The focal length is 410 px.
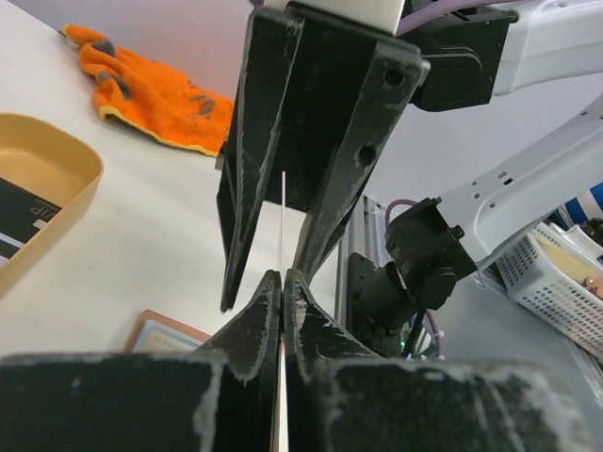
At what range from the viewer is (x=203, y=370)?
33 millimetres

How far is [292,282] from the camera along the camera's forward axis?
125 millimetres

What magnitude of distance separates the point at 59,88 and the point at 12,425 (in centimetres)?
55.2

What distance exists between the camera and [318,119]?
0.623 ft

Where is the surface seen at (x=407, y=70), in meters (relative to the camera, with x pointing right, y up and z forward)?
(0.042, 0.062, 0.163)

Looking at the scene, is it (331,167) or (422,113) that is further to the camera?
(422,113)

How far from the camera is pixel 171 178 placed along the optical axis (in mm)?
469

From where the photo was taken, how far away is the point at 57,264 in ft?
1.019

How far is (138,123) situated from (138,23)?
24.5 centimetres

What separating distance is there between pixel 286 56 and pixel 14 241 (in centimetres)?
24.8

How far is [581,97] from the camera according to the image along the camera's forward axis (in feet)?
2.108

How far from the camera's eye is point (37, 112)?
42.3 cm

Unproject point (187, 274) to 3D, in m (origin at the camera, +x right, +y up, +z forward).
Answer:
(-0.107, -0.045, 0.377)

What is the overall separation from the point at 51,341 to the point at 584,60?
41.6cm

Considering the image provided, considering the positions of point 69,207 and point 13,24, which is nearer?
point 69,207

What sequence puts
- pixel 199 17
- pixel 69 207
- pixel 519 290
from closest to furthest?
pixel 69 207
pixel 199 17
pixel 519 290

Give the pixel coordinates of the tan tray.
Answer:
(72,160)

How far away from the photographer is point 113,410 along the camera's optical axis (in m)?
0.030
